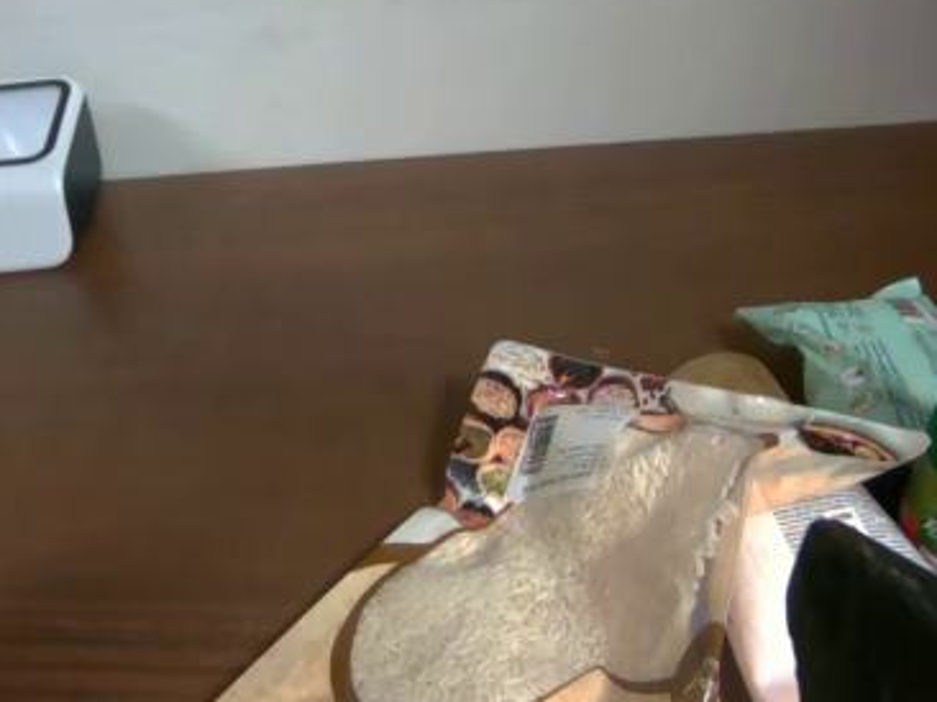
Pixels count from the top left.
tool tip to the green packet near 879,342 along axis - 8.5 in.
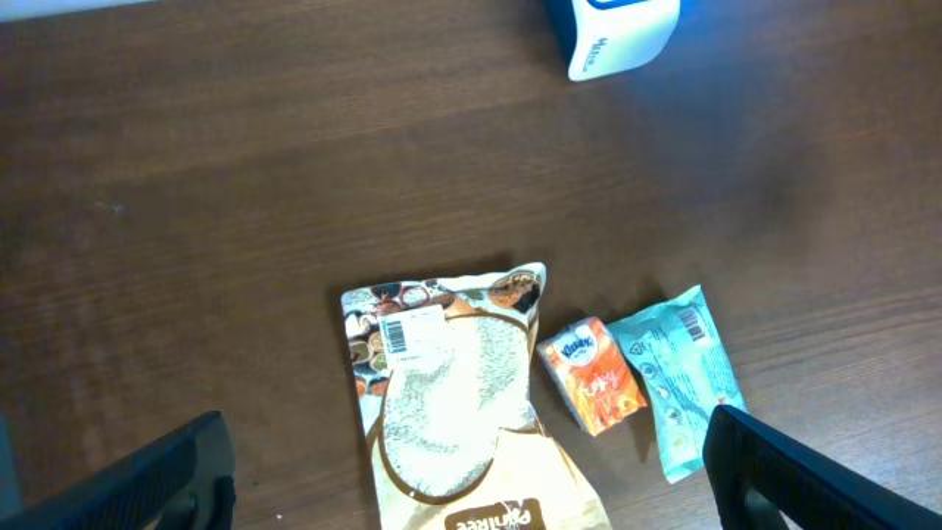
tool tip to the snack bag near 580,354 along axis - 8.5 in.
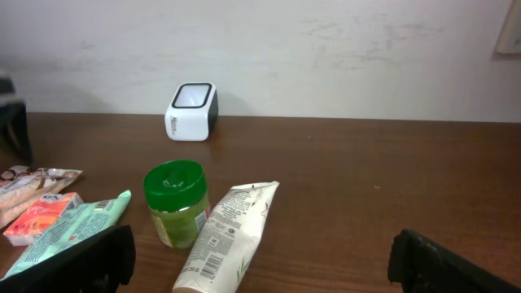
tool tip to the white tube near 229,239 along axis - 5.5 in.
